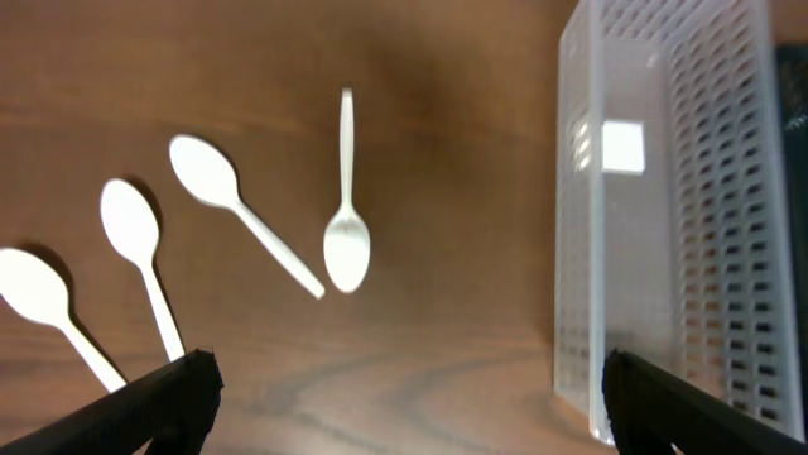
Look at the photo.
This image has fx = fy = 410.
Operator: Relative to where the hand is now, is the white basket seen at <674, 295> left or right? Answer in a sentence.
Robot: To line up with the white basket seen at <674, 295>, the gripper must shift right.
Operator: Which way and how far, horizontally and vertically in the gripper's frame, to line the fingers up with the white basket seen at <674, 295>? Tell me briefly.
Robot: It's 0.224 m right and 0.127 m down.
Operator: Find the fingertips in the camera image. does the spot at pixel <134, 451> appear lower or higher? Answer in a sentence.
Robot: In the camera image, the spot at pixel <134, 451> appears lower than the fingertips.
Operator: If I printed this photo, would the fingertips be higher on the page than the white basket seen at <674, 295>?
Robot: No.
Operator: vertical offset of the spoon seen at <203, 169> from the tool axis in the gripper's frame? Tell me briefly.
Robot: Move the gripper 0.032 m down.
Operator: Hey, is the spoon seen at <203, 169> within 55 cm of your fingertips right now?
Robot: yes
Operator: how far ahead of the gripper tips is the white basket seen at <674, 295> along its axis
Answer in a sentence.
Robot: In the pointing direction, the distance still to close between the jaws and the white basket seen at <674, 295> is 0.211 m.
